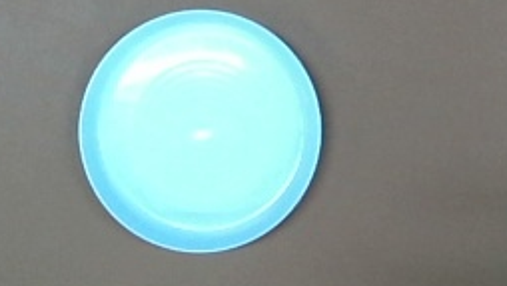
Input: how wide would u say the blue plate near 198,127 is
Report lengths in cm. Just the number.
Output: 18.5
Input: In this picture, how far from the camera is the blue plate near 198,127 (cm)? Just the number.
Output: 60.3
